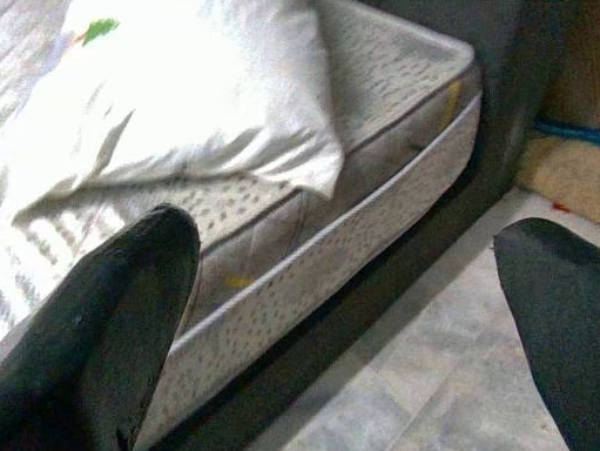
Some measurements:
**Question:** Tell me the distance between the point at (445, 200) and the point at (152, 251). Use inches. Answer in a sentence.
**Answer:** The direct distance between the point at (445, 200) and the point at (152, 251) works out to 29.1in.

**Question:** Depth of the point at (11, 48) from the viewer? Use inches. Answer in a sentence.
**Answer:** The point at (11, 48) appears at a camera distance of 30.4in.

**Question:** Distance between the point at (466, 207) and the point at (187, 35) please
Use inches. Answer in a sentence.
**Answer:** As the crow flies, the point at (466, 207) to the point at (187, 35) is 22.1in.

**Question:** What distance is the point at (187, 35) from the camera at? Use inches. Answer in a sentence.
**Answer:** From where the picture was taken, the point at (187, 35) is about 19.1in away.

